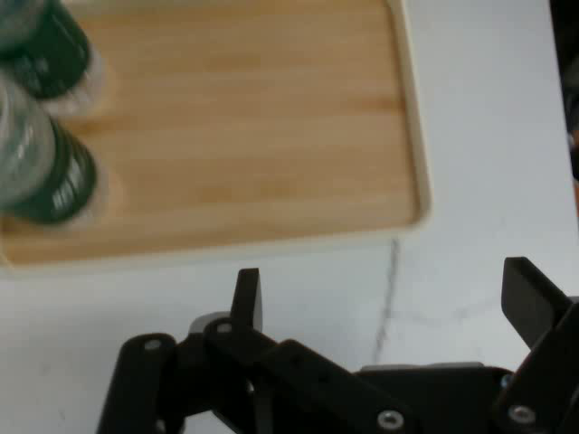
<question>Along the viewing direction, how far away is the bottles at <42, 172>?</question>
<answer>~29.1cm</answer>
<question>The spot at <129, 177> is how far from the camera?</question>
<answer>~38.3cm</answer>
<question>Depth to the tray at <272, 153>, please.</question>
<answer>~38.6cm</answer>
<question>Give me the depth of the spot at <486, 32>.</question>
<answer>~41.6cm</answer>
